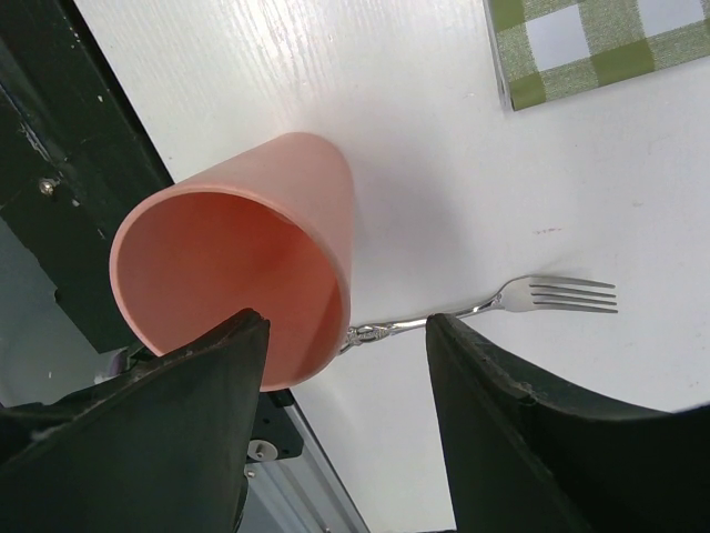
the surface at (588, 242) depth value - 263 mm
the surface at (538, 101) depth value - 210 mm
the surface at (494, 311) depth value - 295 mm
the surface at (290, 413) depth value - 371 mm
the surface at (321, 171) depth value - 192 mm
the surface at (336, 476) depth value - 405 mm
